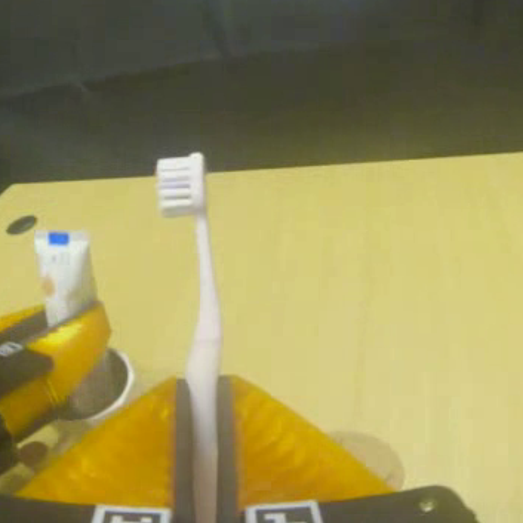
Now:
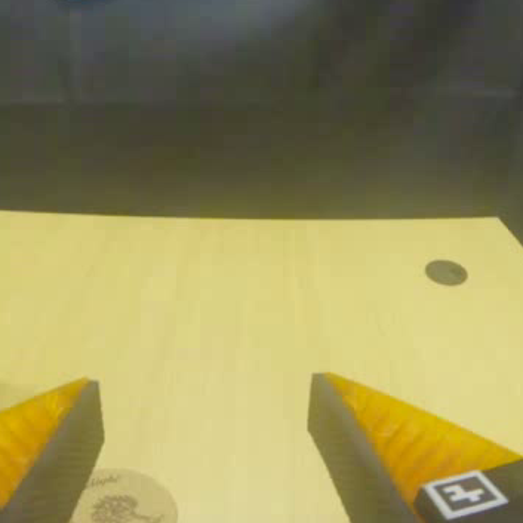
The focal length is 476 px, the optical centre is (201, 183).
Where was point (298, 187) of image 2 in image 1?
[471, 126]
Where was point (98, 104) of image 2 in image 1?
[257, 58]
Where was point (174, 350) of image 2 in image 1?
[381, 298]
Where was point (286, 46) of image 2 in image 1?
out of view
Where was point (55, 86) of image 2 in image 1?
[209, 45]
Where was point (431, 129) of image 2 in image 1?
out of view
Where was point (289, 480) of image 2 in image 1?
[511, 423]
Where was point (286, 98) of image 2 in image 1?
[450, 34]
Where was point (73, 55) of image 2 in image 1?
[223, 12]
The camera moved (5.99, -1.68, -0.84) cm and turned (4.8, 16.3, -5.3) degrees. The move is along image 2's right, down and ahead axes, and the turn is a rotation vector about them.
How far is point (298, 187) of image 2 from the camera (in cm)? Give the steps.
In image 1: (471, 126)
Lens distortion: too large to triangulate
Depth by eye ≈ 67.1 cm
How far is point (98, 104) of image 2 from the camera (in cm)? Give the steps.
In image 1: (257, 58)
Lens distortion: too large to triangulate
Depth by eye ≈ 70.1 cm
